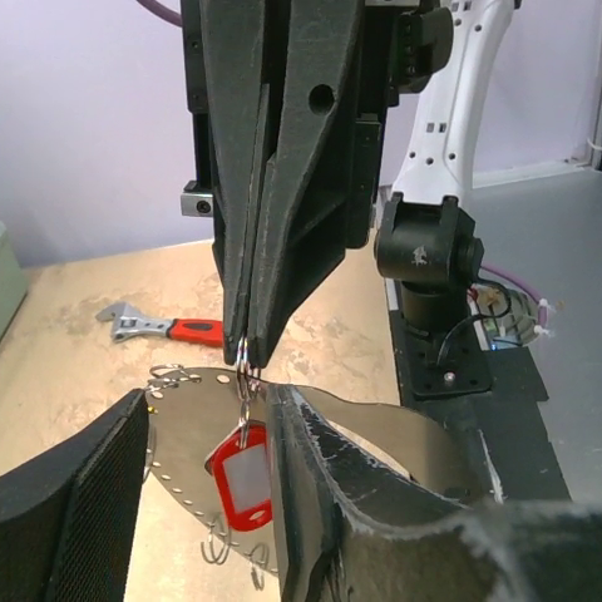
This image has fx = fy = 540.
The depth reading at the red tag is 158 mm.
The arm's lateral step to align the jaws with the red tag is 6 mm right.
